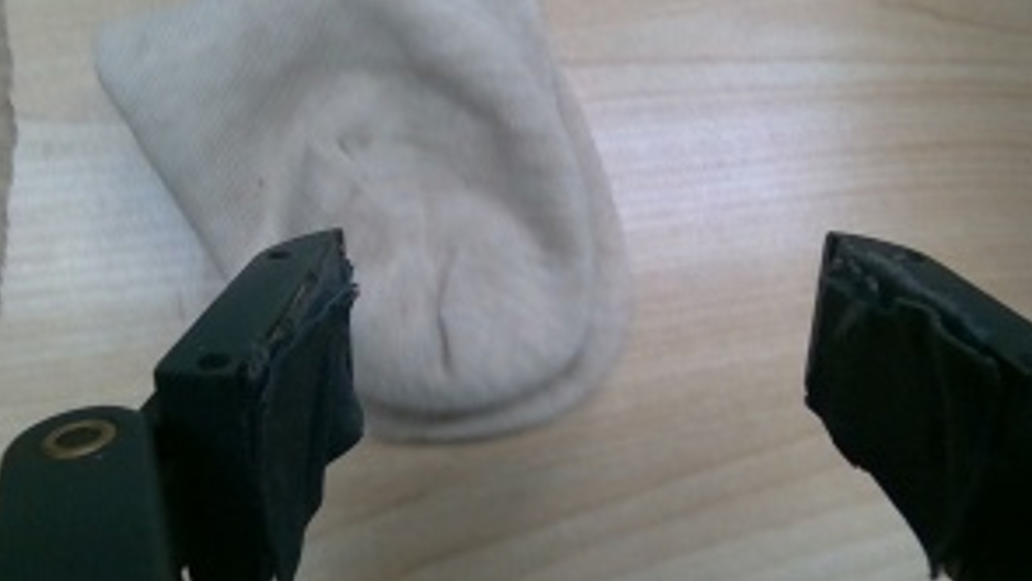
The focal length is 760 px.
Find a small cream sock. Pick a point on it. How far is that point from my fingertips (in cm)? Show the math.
Where the fingertips would meet: at (572, 323), depth: about 11.4 cm
Small cream sock: at (414, 204), depth: about 16.4 cm
Ahead = object depth - fingertip depth = 16.4 - 11.4 = 5.0 cm
Right of the fingertips: about -3.0 cm
Down from the fingertips: about -2.2 cm
Total distance = sqrt(ahead^2 + right^2 + down^2) = sqrt(5.0^2 + (-3.0)^2 + (-2.2)^2) = 6.2 cm
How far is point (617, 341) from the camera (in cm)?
16.7
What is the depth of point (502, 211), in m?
0.17
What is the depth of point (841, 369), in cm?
9.6
